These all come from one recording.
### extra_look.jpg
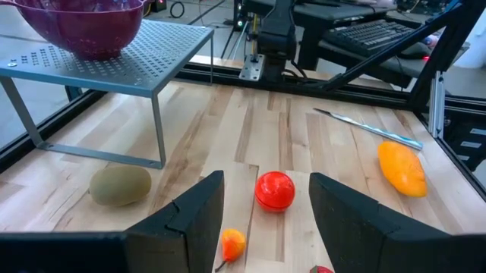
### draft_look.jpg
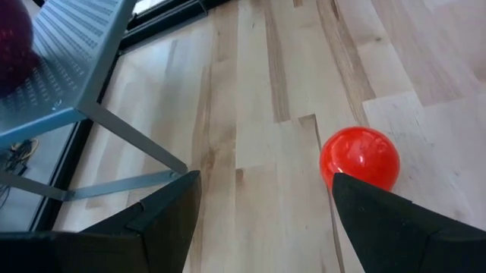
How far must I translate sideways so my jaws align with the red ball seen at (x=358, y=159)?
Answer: 66mm to the right
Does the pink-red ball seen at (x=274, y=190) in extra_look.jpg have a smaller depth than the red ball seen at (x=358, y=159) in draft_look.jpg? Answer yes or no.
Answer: no
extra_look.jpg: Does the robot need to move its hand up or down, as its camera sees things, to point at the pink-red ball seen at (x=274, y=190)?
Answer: down
